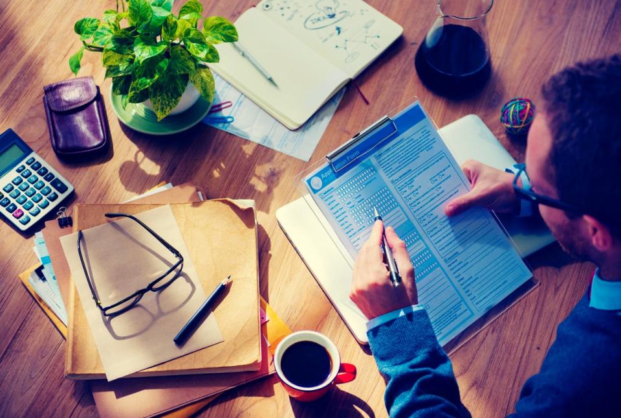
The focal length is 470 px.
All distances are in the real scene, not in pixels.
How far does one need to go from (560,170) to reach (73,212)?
2.73 ft

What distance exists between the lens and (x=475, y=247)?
89 centimetres

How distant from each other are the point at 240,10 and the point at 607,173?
0.86 m

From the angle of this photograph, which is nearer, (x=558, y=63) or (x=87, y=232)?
(x=87, y=232)

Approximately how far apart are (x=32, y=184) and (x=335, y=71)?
2.18 feet

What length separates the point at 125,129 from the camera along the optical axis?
100 centimetres

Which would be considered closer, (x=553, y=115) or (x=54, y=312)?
(x=553, y=115)

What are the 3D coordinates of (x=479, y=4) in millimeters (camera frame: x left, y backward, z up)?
(-352, -979, 424)

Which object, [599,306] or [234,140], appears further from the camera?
[234,140]

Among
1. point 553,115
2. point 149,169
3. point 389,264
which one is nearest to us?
point 553,115

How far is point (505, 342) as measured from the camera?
87 centimetres

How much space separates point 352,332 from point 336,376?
12 cm

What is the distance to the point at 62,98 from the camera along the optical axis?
0.98 metres

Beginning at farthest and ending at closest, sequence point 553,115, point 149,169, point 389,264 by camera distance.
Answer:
point 149,169 → point 389,264 → point 553,115

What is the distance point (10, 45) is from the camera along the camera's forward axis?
1.06m

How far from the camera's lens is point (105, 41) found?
31.4 inches

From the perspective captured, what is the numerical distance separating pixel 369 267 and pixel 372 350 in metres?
0.14

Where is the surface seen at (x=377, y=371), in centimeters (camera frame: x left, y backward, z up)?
(-12, -85, -29)

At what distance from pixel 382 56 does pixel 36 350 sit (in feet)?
3.06

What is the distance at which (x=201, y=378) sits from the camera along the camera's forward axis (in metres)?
0.81

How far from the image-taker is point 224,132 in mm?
1017

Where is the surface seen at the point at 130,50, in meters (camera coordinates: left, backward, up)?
(0.31, -0.81, 0.27)

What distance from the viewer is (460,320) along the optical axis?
2.81 ft
